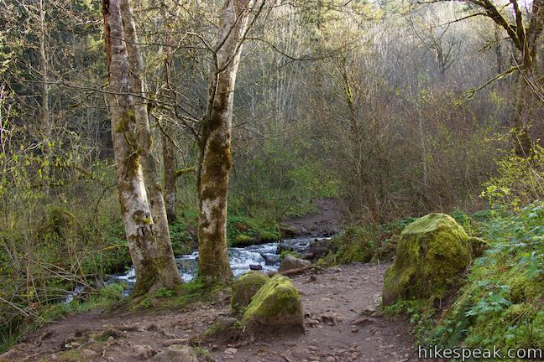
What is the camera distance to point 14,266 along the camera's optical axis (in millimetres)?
7680

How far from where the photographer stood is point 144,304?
7512mm

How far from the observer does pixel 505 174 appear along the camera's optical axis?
25.8 feet

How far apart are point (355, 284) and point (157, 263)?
3784mm

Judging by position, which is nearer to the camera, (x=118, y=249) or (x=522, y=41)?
(x=522, y=41)

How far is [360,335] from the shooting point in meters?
5.20

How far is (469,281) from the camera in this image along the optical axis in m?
4.49

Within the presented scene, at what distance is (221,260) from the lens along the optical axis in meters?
8.06

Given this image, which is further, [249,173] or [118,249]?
[249,173]

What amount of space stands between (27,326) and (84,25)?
6.59 metres

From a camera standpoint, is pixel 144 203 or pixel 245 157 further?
pixel 245 157

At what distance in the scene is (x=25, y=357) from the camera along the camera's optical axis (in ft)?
15.5

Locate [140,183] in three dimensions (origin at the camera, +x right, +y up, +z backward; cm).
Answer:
(-244, -4, -796)

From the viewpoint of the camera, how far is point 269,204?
19.5m

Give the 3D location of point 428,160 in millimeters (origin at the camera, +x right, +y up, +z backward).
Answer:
(4536, 596, -12398)

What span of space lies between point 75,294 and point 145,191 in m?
2.86

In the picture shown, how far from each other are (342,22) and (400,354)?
10.6 metres

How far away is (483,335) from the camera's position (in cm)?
342

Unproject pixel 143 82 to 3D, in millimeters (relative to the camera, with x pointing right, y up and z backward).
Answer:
(-2487, 1904, -8258)

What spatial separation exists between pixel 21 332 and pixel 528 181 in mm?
8700

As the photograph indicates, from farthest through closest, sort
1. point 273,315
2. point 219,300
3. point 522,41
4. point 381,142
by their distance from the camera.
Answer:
point 381,142, point 522,41, point 219,300, point 273,315

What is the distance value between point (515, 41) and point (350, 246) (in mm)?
6391

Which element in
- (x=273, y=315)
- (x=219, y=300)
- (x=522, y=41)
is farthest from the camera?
(x=522, y=41)
